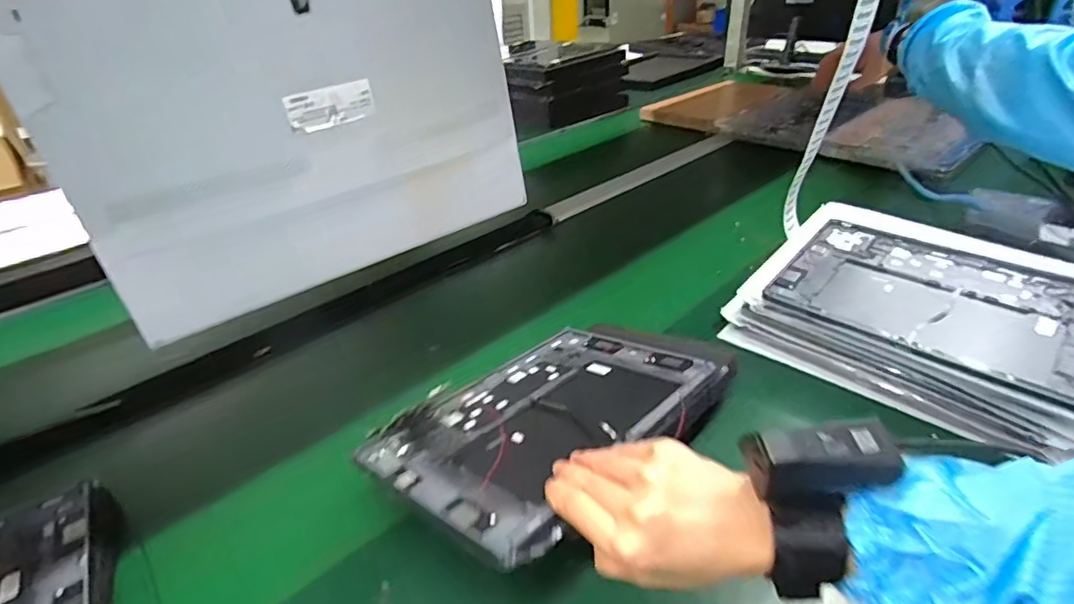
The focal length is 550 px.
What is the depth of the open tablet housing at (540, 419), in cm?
43.9
